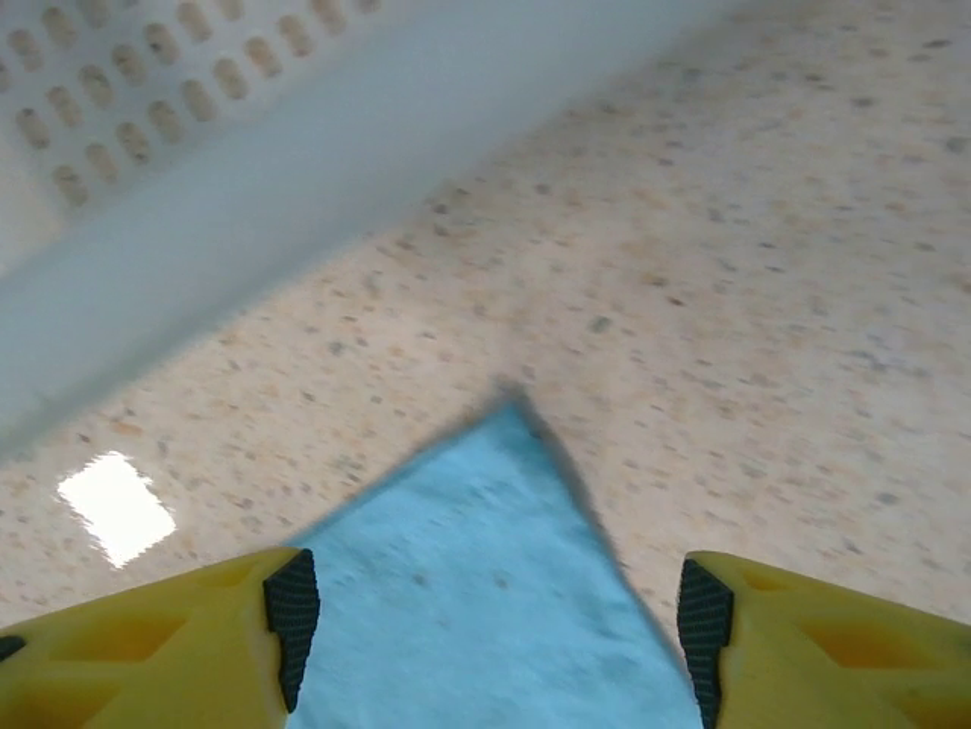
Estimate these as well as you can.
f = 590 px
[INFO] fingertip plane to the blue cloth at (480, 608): 5 cm
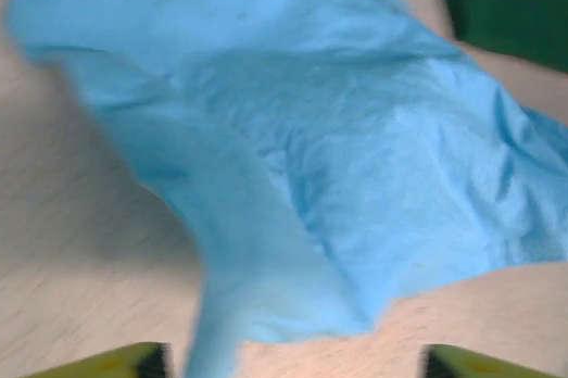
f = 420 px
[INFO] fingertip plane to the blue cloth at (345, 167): 19 cm
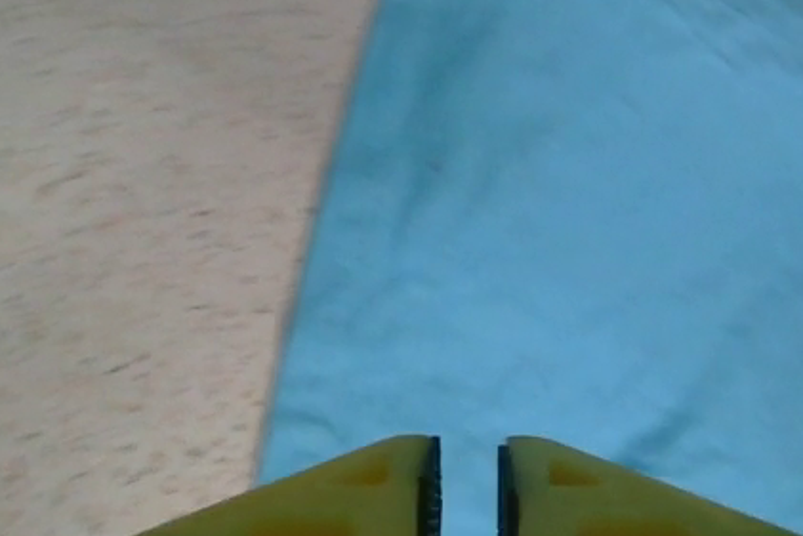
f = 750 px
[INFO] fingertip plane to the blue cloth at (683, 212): 29 cm
